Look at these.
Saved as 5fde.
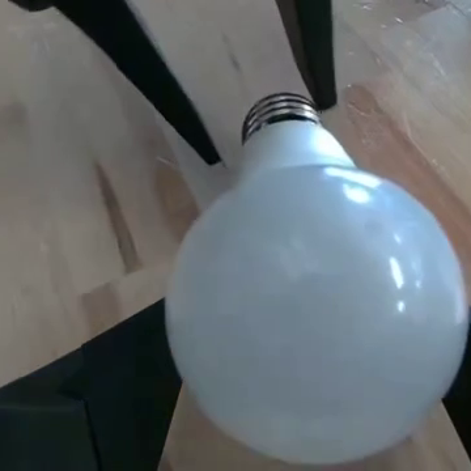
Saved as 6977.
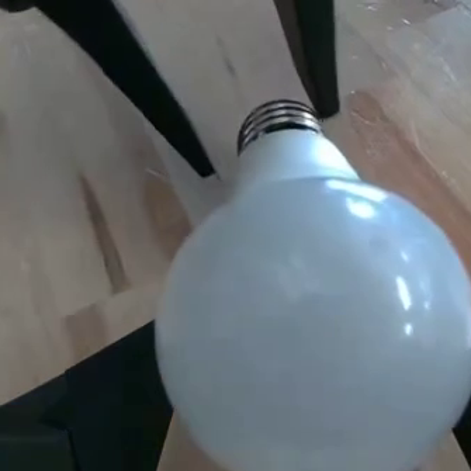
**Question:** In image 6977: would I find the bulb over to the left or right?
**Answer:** right

